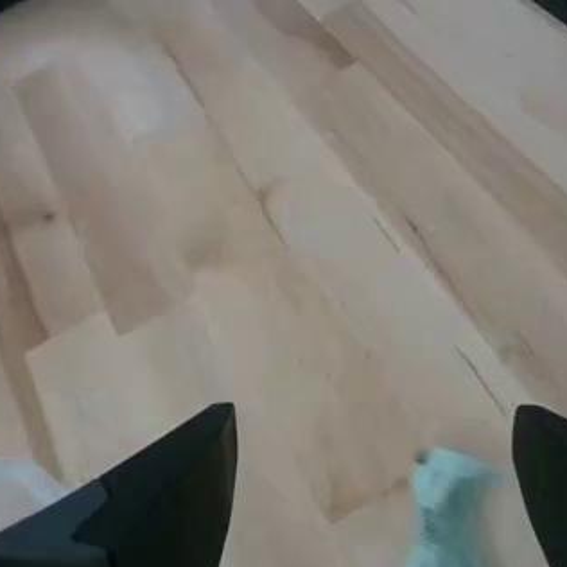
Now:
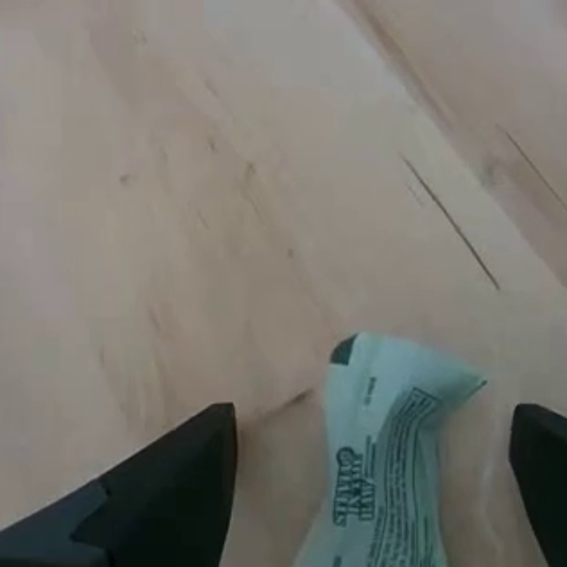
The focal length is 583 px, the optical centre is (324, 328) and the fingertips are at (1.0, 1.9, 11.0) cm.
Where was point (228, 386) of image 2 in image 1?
[363, 476]
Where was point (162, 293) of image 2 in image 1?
[326, 426]
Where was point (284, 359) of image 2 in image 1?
[391, 461]
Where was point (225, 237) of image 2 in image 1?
[357, 394]
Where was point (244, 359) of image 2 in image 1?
[371, 460]
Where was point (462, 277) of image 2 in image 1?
[488, 415]
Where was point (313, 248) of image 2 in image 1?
[406, 399]
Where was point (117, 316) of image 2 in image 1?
[304, 438]
